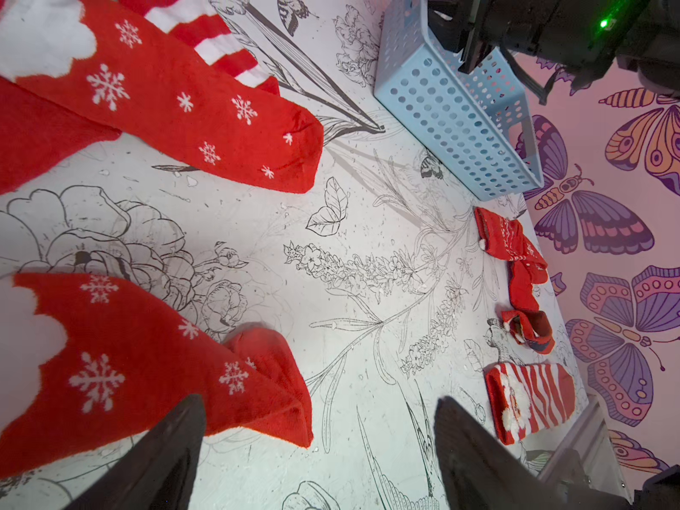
[request] What's the depth to the spot at pixel [184, 283]?
(1) 27 cm
(2) 17 cm
[reply] 2
[request] What's the depth to the spot at pixel [57, 402]?
(1) 11 cm
(2) 7 cm
[reply] 1
[request] What's the depth to the spot at pixel [517, 341]?
(1) 4 cm
(2) 21 cm
(3) 9 cm
(4) 44 cm
[reply] 4
